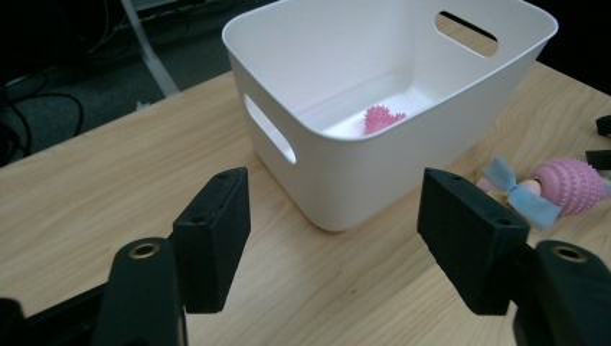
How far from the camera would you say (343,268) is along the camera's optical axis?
290 mm

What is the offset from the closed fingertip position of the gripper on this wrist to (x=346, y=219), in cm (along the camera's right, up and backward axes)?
(2.7, -3.5, -17.1)

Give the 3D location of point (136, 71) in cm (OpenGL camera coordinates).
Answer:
(-82.5, 49.6, -151.1)

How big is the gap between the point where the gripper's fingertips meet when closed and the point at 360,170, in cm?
11.2

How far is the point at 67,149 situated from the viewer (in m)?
0.37

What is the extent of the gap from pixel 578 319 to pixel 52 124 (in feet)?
5.52

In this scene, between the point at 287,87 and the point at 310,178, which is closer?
the point at 310,178

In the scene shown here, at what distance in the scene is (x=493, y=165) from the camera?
0.33 meters

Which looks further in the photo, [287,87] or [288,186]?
[287,87]

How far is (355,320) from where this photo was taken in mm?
264

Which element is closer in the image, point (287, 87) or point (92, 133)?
point (287, 87)

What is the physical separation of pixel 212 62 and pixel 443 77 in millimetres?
1437

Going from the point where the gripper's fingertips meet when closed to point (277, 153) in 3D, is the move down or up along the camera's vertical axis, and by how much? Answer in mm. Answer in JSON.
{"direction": "up", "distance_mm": 25}

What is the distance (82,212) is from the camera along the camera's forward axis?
32.2 cm

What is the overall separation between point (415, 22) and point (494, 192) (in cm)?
22.4

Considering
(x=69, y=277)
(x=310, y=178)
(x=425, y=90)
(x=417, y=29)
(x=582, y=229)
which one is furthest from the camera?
(x=425, y=90)

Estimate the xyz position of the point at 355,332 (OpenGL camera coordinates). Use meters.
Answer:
(0.041, -0.132, -0.259)

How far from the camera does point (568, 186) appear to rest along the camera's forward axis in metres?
0.28

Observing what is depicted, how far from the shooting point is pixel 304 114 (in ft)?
1.29

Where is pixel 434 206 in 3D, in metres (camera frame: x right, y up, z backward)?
(0.039, -0.010, -0.095)

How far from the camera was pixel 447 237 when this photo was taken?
8.8 cm

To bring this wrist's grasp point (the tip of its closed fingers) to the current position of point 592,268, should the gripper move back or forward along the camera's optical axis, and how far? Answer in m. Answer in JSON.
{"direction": "back", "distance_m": 0.053}

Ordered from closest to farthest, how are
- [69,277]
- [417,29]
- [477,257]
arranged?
1. [477,257]
2. [69,277]
3. [417,29]

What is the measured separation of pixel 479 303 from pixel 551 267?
0.02 m

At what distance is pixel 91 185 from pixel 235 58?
23.4cm

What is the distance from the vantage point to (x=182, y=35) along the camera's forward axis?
1734mm

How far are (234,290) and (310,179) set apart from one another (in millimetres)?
125
